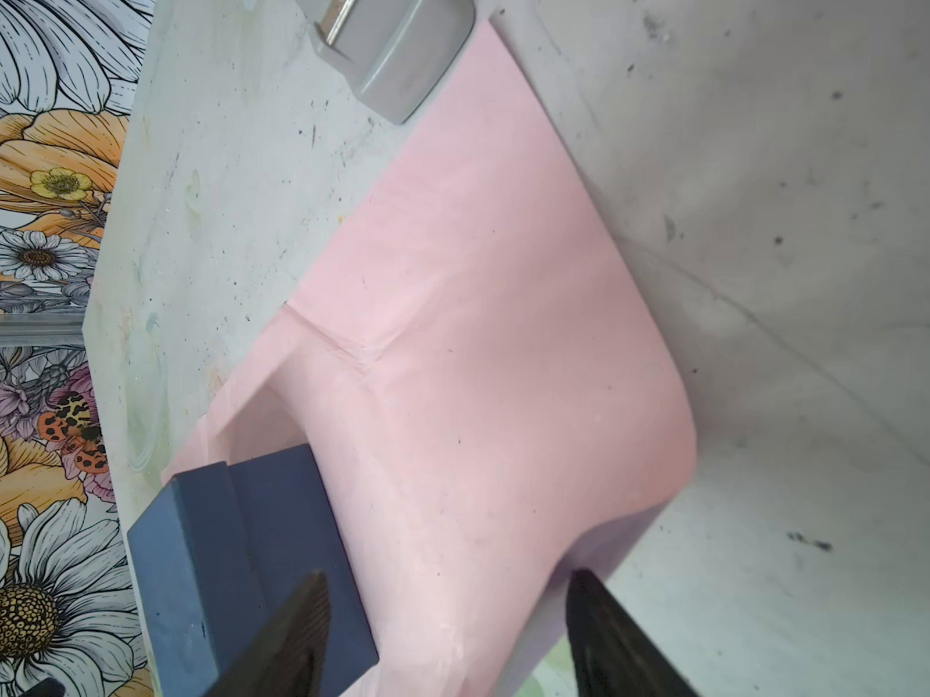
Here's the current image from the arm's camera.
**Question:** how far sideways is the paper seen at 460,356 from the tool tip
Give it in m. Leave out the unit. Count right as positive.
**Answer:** 0.007

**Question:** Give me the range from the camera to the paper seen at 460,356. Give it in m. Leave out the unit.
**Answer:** 0.167

